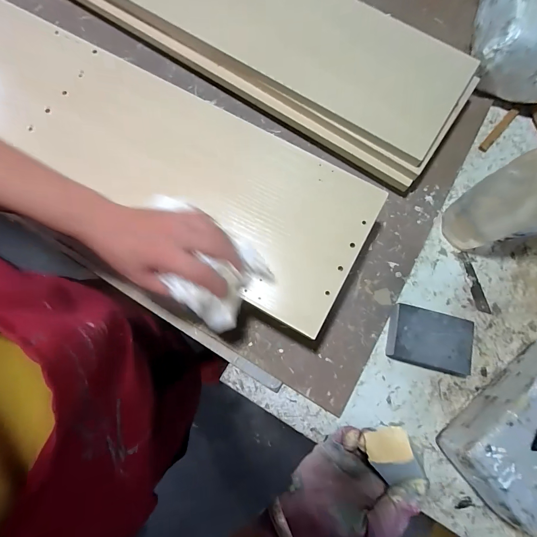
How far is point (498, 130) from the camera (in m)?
0.50
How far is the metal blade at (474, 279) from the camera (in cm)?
43.9
